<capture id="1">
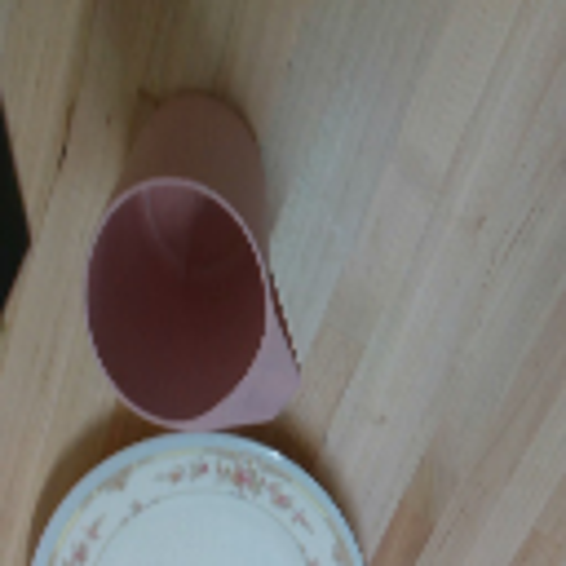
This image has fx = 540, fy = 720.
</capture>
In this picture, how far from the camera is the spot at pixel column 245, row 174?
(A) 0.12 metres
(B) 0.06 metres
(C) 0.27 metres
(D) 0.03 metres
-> (C) 0.27 metres
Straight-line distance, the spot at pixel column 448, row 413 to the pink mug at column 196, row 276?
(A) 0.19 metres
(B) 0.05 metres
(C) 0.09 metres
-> (A) 0.19 metres
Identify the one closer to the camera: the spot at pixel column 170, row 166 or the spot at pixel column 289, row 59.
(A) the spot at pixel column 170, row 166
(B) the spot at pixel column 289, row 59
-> (A) the spot at pixel column 170, row 166
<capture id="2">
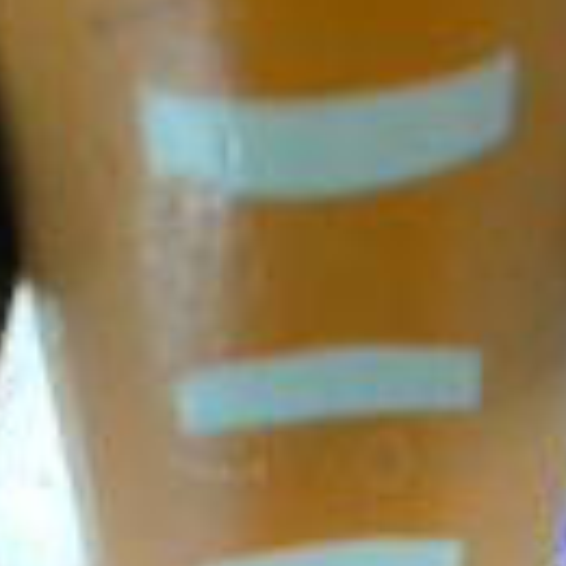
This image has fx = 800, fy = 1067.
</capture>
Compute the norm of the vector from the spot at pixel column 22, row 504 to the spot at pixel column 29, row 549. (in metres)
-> 0.02 metres
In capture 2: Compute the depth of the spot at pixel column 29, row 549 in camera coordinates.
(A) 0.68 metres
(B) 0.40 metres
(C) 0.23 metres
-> (B) 0.40 metres
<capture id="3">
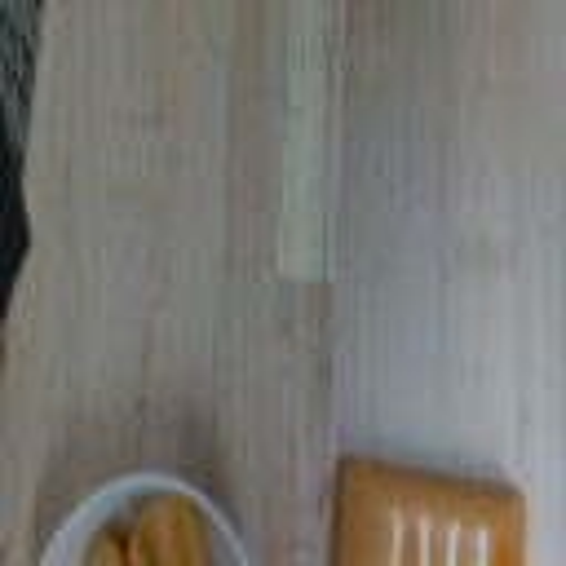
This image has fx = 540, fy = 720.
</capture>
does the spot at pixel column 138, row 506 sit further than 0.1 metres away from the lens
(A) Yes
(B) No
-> (A) Yes
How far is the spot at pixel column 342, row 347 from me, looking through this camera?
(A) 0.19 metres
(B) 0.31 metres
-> (B) 0.31 metres
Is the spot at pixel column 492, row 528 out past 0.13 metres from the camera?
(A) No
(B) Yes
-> (B) Yes
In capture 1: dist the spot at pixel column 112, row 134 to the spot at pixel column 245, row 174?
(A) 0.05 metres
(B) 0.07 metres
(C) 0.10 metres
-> (C) 0.10 metres
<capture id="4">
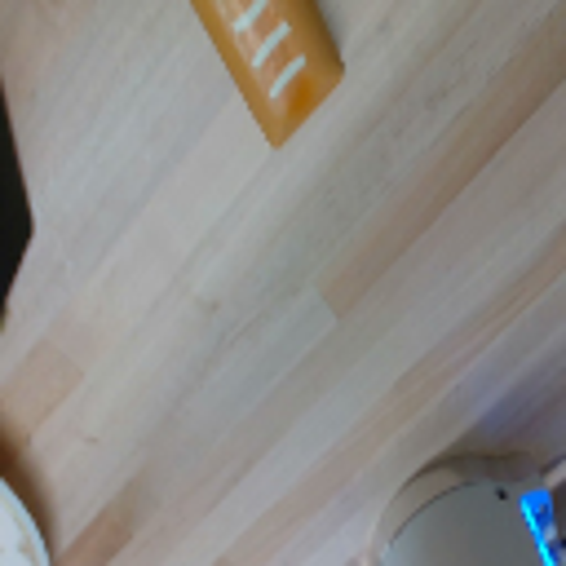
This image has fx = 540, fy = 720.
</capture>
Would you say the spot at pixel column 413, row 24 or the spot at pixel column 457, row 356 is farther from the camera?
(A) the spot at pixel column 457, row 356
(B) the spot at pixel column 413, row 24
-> (A) the spot at pixel column 457, row 356
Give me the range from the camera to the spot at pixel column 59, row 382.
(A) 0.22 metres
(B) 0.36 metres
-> (B) 0.36 metres
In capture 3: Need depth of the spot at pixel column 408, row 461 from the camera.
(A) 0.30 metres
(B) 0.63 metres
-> (A) 0.30 metres
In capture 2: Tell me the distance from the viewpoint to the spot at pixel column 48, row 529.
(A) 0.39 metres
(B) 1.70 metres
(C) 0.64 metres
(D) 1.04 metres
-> (A) 0.39 metres
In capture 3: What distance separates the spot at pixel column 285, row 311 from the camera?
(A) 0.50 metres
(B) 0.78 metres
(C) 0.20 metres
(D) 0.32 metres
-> (D) 0.32 metres
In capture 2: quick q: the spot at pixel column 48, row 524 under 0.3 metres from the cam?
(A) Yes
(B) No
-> (B) No
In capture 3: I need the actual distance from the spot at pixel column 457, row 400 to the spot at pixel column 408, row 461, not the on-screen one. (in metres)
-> 0.04 metres
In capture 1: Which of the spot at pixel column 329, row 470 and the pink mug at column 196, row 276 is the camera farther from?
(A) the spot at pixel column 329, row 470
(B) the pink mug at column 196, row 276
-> (A) the spot at pixel column 329, row 470
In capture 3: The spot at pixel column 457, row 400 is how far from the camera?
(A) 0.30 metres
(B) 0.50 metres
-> (A) 0.30 metres
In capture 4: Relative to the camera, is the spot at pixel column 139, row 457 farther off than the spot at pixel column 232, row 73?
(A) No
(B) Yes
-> (B) Yes
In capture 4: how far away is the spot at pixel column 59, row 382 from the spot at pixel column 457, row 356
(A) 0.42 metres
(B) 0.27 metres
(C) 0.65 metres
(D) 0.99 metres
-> (B) 0.27 metres
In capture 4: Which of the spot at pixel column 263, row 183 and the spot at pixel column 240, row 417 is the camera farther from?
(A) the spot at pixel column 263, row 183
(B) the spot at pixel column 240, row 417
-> (B) the spot at pixel column 240, row 417
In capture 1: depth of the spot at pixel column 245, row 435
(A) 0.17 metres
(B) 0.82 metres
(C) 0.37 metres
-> (C) 0.37 metres
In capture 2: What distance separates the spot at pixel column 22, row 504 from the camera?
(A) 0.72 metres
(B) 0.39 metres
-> (B) 0.39 metres
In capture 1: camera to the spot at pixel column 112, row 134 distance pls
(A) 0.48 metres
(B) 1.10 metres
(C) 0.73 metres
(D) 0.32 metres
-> (D) 0.32 metres
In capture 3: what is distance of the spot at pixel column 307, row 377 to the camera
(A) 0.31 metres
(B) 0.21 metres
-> (A) 0.31 metres
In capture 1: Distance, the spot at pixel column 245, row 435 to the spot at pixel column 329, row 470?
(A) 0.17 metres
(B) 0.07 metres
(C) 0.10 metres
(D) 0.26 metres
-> (B) 0.07 metres
